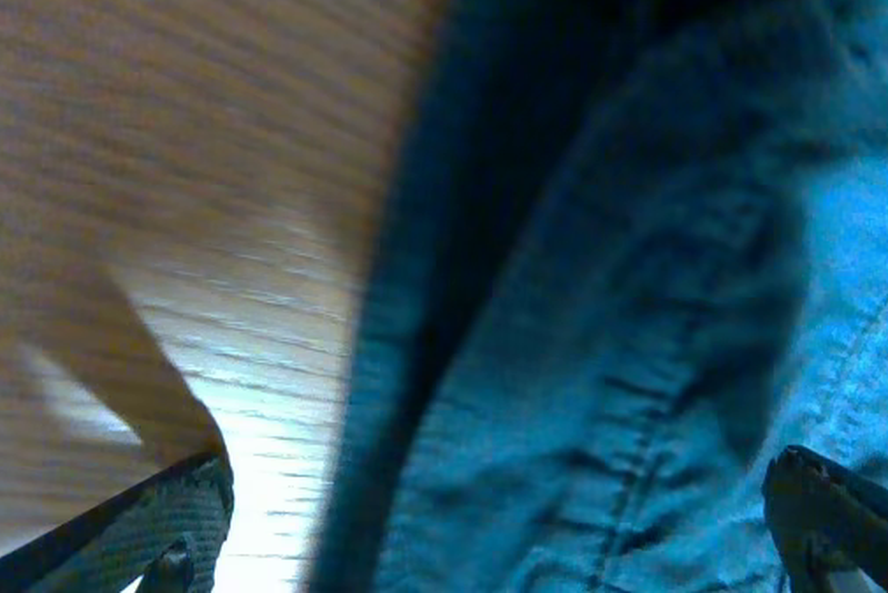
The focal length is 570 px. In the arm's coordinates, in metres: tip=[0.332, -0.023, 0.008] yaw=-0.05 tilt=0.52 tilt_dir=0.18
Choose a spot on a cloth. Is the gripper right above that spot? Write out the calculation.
Cloth: at (716, 257)
Spot straight below the gripper: (432, 410)
Offset right in the image: about 0.074 m
Offset up in the image: about 0.022 m
Image right, in the arm's axes = (cos(yaw), sin(yaw)) = (cos(-0.05), sin(-0.05)) = (0.999, -0.050)
Image up, in the arm's axes = (-sin(yaw), cos(yaw)) = (0.050, 0.999)
Move = offset right * image right + offset up * image up = 0.074 * (0.999, -0.050) + 0.022 * (0.050, 0.999) = (0.075, 0.018) m
New position = tip + move = (0.332, -0.023) + (0.075, 0.018) = (0.407, -0.005) m
Length of the move = sqrt(0.075^2 + 0.018^2) = 0.077 m
Lined up (within 0.02 m)? 0.077 >= 0.02, so no
